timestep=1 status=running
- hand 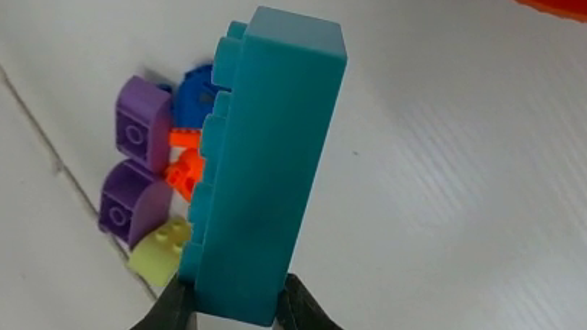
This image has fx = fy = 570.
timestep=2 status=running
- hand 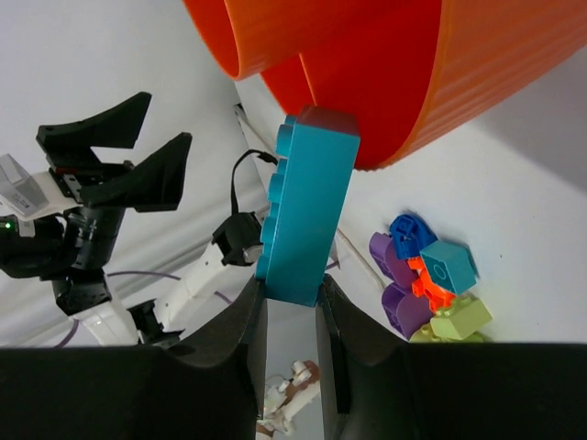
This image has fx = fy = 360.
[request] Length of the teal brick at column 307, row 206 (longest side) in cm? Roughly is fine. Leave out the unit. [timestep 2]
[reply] 7
